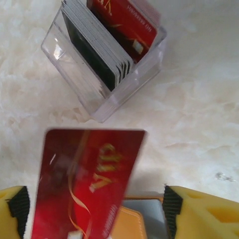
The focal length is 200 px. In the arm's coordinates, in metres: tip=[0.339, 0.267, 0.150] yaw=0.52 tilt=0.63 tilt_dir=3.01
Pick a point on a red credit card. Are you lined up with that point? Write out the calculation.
Red credit card: at (86, 185)
Going straight down, the gripper lands at: (114, 181)
Offset right in the image: about -0.011 m
Offset up in the image: about -0.001 m
Image right, in the arm's axes = (cos(yaw), sin(yaw)) = (cos(0.52), sin(0.52)) = (0.868, 0.497)
Image up, in the arm's axes = (-sin(yaw), cos(yaw)) = (-0.497, 0.868)
Move = offset right * image right + offset up * image up = -0.011 * (0.868, 0.497) + (-0.001) * (-0.497, 0.868) = (-0.009, -0.006) m
New position = tip + move = (0.339, 0.267) + (-0.009, -0.006) = (0.330, 0.261) m
Distance to move = sqrt((-0.009)^2 + (-0.006)^2) = 0.011 m
Lined up (within 0.02 m)? 0.011 < 0.02, so yes
